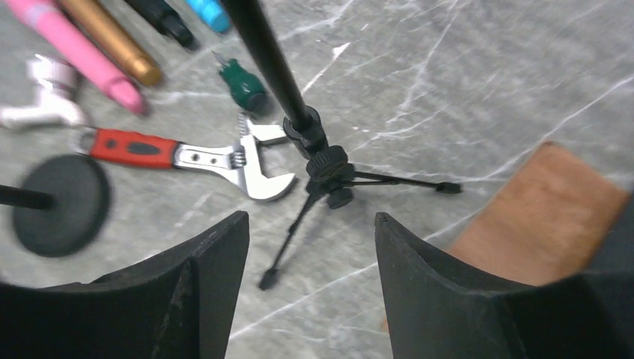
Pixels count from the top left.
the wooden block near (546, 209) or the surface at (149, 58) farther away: The surface at (149, 58).
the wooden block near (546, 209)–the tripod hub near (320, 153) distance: 22.2 cm.
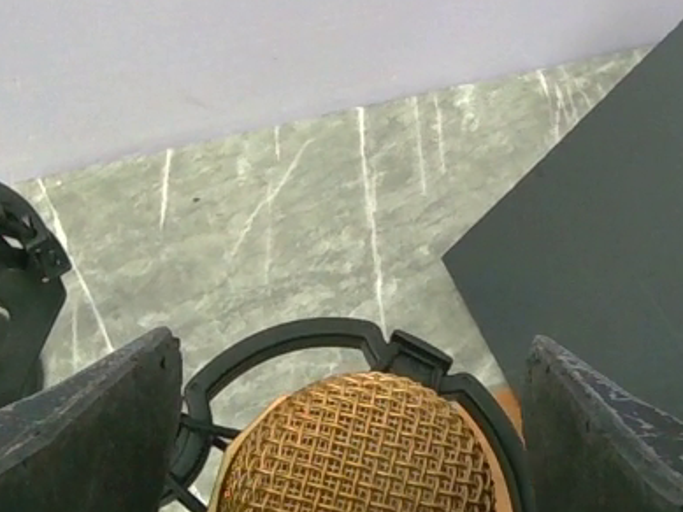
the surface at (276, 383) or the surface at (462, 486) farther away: The surface at (276, 383).
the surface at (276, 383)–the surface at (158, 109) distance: 20.5 cm.
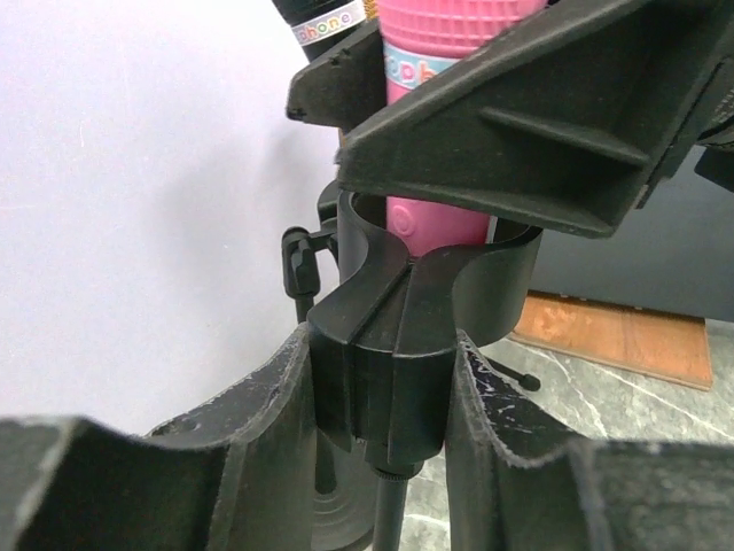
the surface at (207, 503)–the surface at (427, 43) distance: 10.3 cm.
